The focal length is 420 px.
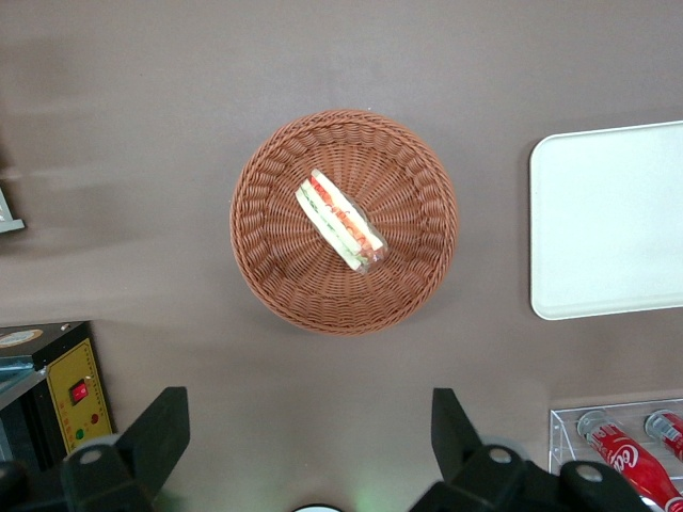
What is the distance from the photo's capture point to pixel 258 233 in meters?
0.570

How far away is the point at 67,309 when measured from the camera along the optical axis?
2.028 feet

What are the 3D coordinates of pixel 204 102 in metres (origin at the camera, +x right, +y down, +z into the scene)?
(-0.187, -0.212, 0.551)

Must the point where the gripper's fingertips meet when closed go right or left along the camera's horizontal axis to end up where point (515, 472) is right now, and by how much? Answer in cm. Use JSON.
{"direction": "right", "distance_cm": 5.3}

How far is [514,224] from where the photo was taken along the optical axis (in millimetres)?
587

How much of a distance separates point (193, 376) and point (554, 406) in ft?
1.871

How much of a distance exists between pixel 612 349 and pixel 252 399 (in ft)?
1.844

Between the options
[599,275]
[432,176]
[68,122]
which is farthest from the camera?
[599,275]

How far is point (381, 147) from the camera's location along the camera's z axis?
54.3 cm

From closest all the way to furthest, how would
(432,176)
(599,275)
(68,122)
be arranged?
1. (432,176)
2. (68,122)
3. (599,275)

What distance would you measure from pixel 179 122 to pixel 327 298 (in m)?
0.314

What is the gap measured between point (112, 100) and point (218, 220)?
0.208 meters

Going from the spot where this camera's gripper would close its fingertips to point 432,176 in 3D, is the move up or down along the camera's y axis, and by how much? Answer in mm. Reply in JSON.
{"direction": "up", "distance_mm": 160}

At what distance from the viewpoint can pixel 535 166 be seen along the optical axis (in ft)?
1.863

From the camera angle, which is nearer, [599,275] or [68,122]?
[68,122]

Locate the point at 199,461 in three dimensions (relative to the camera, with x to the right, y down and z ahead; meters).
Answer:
(-0.239, 0.329, 0.677)

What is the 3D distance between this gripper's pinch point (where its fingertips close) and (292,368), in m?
0.493

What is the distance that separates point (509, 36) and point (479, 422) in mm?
564

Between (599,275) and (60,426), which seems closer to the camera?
(60,426)

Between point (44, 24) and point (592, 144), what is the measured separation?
740 millimetres

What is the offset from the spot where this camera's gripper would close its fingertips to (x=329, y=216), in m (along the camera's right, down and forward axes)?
(-0.006, -0.108, 0.339)

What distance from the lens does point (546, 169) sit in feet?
1.866

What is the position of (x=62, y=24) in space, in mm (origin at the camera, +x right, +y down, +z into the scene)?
(-363, -306, 531)

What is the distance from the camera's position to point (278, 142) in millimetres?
513

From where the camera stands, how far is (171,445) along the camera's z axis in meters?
0.133

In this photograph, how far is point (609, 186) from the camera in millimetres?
574
